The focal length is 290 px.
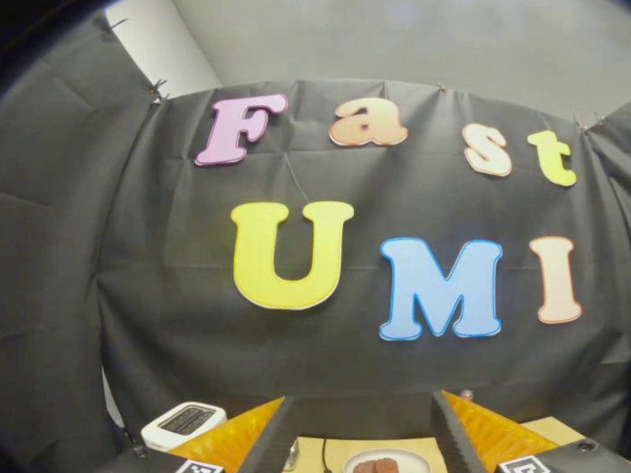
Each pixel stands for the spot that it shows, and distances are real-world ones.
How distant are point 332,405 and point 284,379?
0.162 meters

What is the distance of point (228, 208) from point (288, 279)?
0.306 m

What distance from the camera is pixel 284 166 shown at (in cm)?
87.0

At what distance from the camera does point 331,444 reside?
595 millimetres

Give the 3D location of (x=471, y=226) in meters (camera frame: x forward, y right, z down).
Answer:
(0.743, 0.449, -0.044)

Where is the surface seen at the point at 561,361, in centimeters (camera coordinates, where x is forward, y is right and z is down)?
(56.0, 76.8, 42.4)

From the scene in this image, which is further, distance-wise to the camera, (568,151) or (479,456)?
(568,151)

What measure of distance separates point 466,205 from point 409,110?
468mm

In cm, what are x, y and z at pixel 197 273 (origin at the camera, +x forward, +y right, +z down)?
(78.5, -35.2, 11.4)

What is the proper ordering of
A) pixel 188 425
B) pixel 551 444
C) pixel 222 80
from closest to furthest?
pixel 551 444 < pixel 188 425 < pixel 222 80

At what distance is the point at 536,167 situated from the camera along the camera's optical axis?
0.776 metres

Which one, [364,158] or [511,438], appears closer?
[511,438]

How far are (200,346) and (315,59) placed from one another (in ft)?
7.500

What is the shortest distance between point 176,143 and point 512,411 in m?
1.578

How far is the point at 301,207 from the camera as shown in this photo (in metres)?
0.818

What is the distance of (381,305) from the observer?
2.369 ft

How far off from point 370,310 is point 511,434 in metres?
0.673

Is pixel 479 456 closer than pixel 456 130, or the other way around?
pixel 479 456

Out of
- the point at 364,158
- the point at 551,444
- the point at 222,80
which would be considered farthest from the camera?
the point at 222,80

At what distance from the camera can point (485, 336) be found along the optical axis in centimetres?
65.5

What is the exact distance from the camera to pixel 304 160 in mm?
871

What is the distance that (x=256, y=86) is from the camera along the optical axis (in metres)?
1.070

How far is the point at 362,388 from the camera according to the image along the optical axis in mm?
670
